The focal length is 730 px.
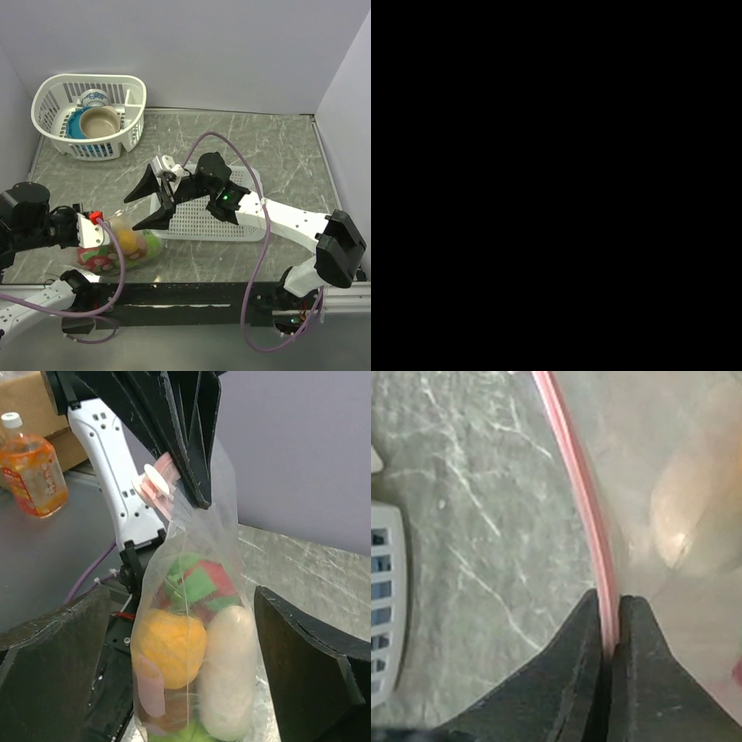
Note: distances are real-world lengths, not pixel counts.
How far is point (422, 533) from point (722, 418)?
0.462 meters

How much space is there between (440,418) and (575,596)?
0.195 meters

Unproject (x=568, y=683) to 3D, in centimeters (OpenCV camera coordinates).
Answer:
(0.2, 1.7, 9.7)

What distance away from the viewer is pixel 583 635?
0.118m

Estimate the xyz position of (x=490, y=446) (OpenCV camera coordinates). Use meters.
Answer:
(-0.051, -0.088, 0.587)

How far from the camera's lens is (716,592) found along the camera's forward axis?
0.645 ft

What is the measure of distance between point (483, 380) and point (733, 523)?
0.420m

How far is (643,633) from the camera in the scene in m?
0.119

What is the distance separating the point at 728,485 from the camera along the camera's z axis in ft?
0.666

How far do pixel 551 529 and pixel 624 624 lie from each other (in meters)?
0.433

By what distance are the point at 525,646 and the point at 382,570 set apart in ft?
0.453

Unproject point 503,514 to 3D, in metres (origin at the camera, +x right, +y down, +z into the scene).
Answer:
(-0.040, -0.033, 0.585)

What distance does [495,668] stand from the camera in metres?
0.602

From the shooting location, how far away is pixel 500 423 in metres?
0.580

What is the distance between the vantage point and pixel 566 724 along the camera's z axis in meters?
0.084

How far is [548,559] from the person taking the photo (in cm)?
56.2

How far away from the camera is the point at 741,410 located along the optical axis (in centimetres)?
20.6
